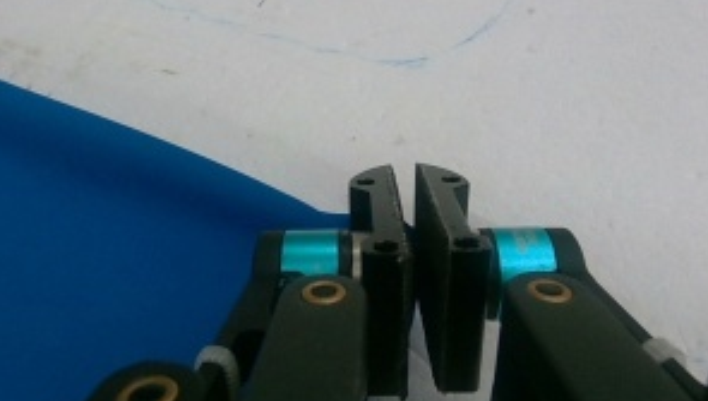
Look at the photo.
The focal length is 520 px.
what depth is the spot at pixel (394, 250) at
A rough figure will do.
about 3 in
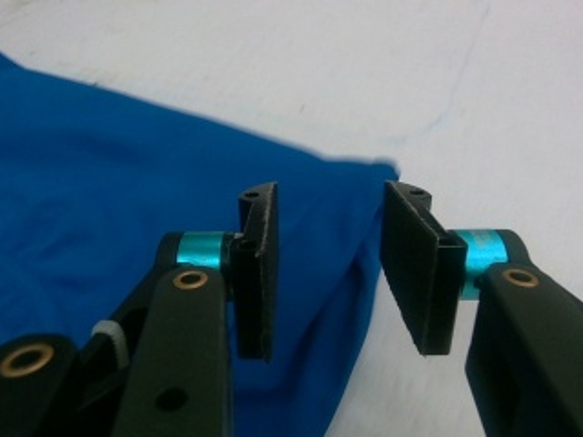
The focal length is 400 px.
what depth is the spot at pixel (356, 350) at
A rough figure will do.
about 6 in
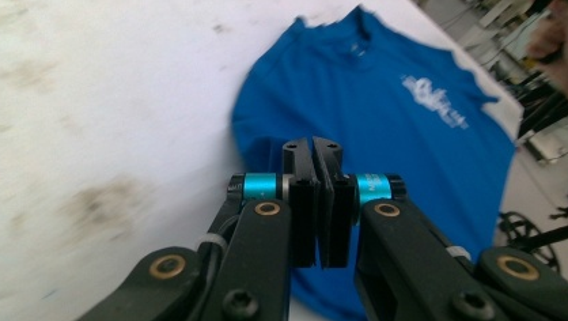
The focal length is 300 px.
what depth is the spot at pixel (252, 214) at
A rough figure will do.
about 3 in
